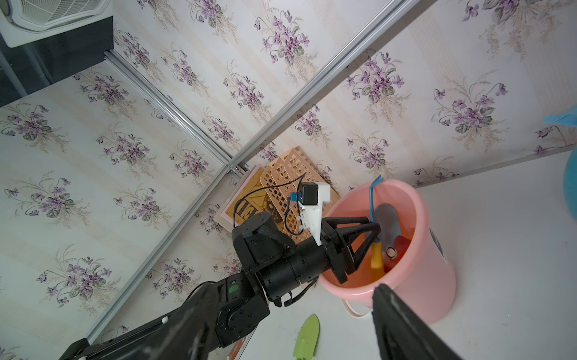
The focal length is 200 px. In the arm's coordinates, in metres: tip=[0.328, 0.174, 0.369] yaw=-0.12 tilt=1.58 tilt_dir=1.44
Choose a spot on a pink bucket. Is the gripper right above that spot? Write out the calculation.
Pink bucket: pixel (421, 278)
Going straight down, the gripper lands: below the image
Gap right in the image ≈ 0.024 m
Gap up in the image ≈ 0.142 m
Image right, in the arm's axes = (cos(yaw), sin(yaw)) = (cos(-0.12), sin(-0.12)) = (0.993, -0.120)
Image up, in the arm's axes = (-sin(yaw), cos(yaw)) = (0.120, 0.993)
Move = gap right * image right + gap up * image up = 0.024 * (0.993, -0.120) + 0.142 * (0.120, 0.993) = (0.041, 0.138) m
New position = tip + move = (0.328, 0.174) + (0.041, 0.138) = (0.369, 0.312) m
Length of the move = sqrt(0.041^2 + 0.138^2) = 0.144 m
Lined up (within 0.02 m)? 0.144 >= 0.02, so no
